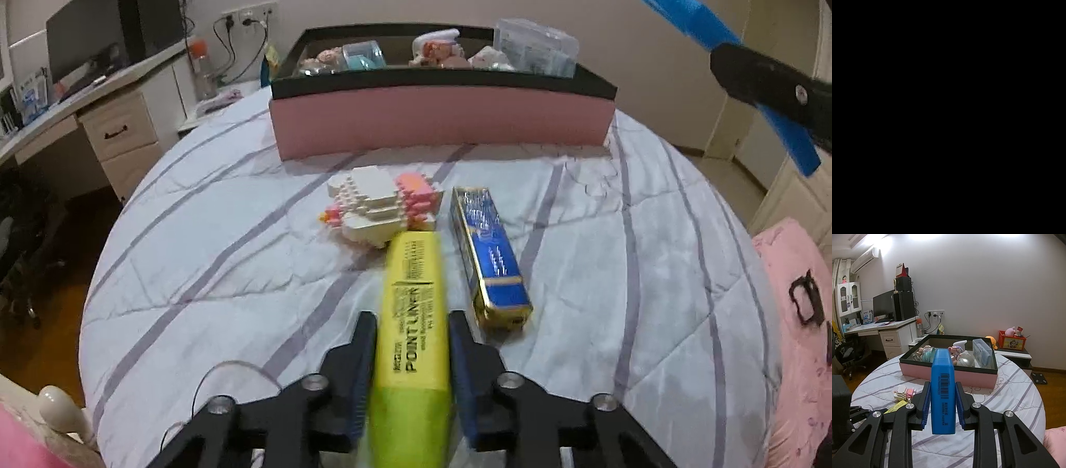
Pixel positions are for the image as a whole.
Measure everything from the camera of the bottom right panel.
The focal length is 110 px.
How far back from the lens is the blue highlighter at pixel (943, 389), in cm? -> 10.3 cm.
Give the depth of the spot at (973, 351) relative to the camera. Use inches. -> 14.0 in.
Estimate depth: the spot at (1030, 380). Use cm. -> 27.1 cm.
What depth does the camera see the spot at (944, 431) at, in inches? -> 3.4 in.
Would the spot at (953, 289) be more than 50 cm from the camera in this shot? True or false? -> True.
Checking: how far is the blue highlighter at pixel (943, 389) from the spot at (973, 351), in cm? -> 27.0 cm.
